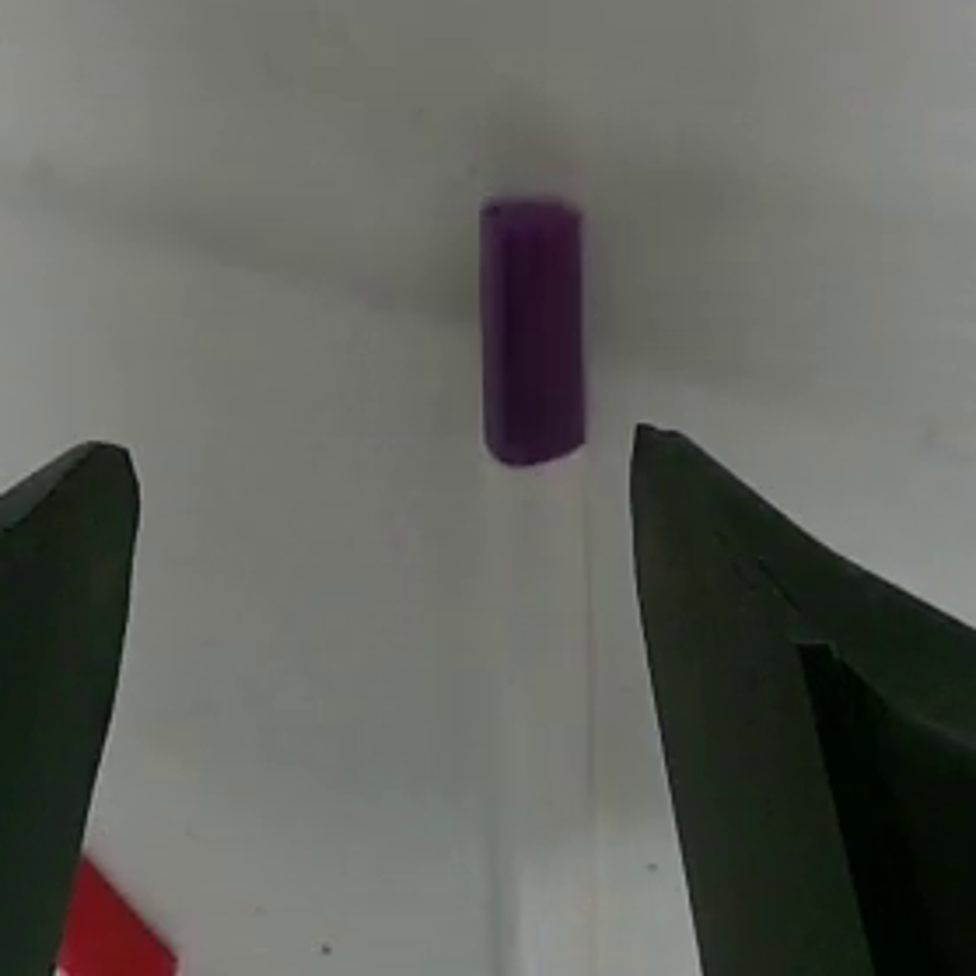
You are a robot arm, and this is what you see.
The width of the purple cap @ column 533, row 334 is 0.5in.
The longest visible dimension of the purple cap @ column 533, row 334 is 1.3in.
